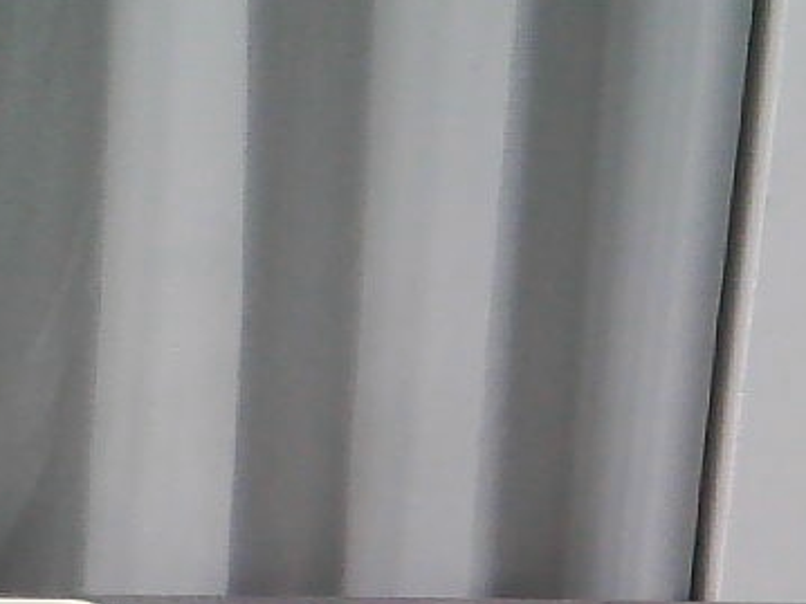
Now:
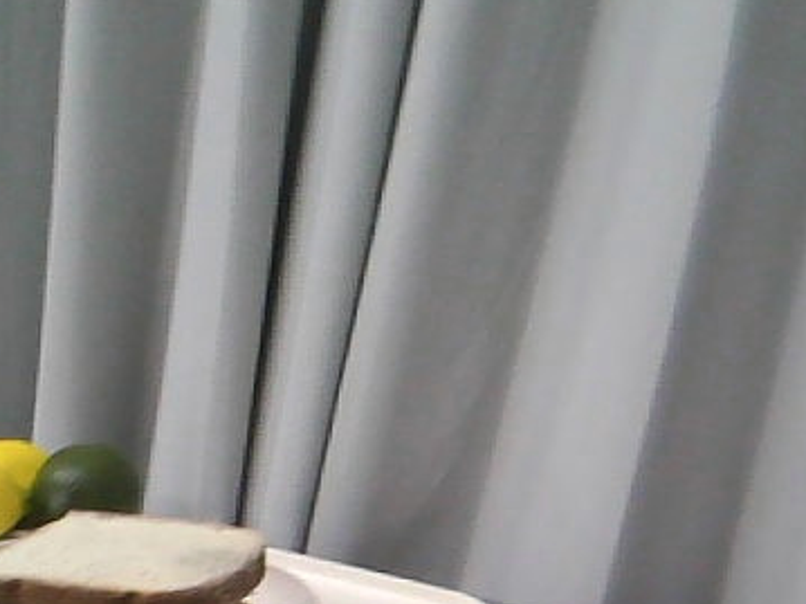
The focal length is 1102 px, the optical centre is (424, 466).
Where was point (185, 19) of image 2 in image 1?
out of view
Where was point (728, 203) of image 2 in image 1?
[272, 156]
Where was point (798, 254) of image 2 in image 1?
[350, 198]
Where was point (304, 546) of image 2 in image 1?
out of view
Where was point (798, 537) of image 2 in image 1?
[399, 470]
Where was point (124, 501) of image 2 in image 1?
out of view
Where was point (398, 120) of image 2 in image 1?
out of view
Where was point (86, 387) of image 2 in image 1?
out of view
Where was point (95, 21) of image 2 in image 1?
out of view
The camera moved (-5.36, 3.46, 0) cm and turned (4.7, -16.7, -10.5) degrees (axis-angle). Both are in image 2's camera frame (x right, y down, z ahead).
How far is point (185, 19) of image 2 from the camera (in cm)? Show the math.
In image 1: out of view, so can't triangulate
Estimated depth ≈ 79.3 cm
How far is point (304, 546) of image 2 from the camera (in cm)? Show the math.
In image 1: out of view, so can't triangulate
Estimated depth ≈ 82.8 cm
